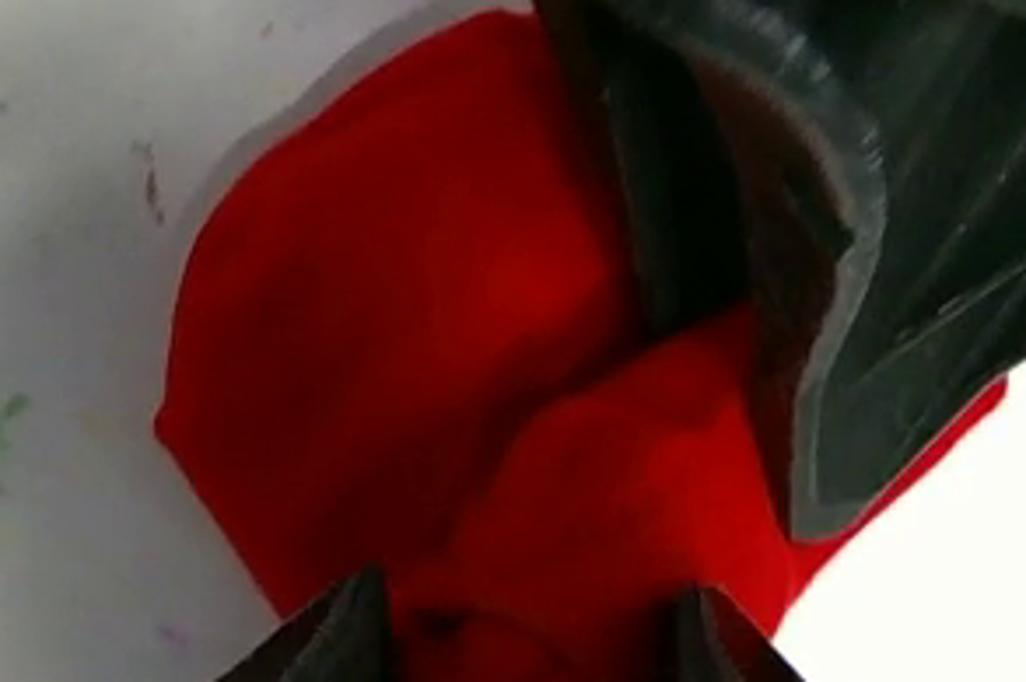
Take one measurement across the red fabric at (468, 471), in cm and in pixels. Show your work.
Actual span ≈ 5.6 cm
Edge pixels: (281, 609), (645, 342)
Span in pixels = sqrt((645 - 281)^2 + (609 - 342)^2) = 451 px
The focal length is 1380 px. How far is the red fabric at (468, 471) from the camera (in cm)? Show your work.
Depth = focal length * actual span / span in pixels = 1380 * 5.6 / 451 = 17.1 cm
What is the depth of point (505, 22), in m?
0.171
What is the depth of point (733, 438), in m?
0.155
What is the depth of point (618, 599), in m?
0.145
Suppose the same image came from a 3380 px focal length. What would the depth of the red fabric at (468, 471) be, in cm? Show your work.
Depth = focal length * actual span / span in pixels = 3380 * 5.6 / 451 = 42.0 cm
